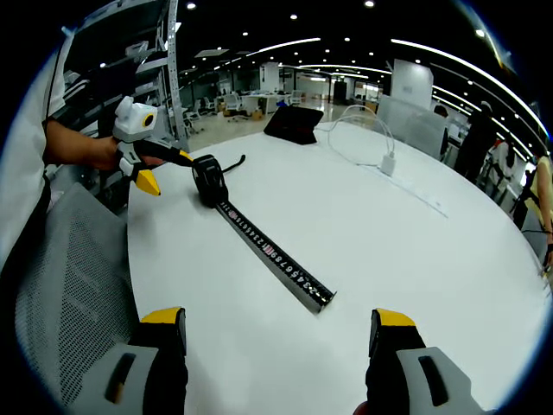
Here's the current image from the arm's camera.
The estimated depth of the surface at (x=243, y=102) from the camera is 411.7 cm.
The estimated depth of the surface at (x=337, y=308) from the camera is 18.2 cm.
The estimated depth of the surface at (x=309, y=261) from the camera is 23.2 cm.
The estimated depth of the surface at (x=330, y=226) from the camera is 28.0 cm.
